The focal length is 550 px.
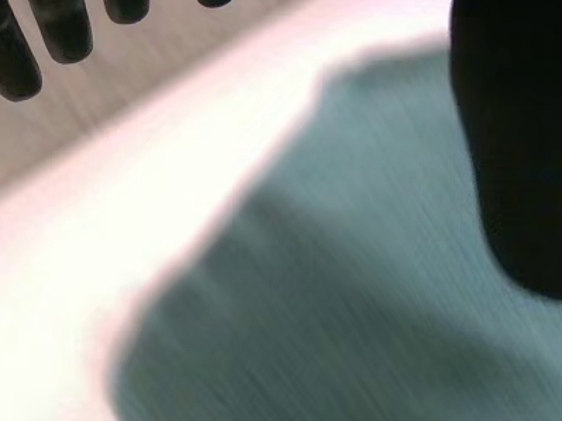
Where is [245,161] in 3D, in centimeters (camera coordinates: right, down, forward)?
(-2.6, -3.6, 40.7)

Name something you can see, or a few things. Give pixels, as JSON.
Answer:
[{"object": "towel", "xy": [388, 361]}]

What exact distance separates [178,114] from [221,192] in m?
0.212

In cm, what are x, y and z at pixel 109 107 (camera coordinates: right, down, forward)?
(-20.8, -12.4, 65.5)

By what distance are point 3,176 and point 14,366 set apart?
1.198ft

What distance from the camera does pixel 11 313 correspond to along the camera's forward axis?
1.170 ft

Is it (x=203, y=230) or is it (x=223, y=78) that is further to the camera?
(x=223, y=78)

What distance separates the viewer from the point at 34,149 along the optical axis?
61.6 centimetres

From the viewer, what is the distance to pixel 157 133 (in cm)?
54.5

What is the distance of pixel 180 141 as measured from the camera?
49.7 centimetres

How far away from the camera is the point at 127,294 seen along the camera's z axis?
1.045 ft

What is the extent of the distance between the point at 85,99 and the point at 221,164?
11.79 inches

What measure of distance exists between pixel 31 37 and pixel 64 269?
333mm

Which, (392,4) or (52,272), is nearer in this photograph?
(52,272)

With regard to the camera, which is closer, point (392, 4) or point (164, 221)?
point (164, 221)

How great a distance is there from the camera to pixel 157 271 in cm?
32.8

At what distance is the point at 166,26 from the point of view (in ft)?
2.205

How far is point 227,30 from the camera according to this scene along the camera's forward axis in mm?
721
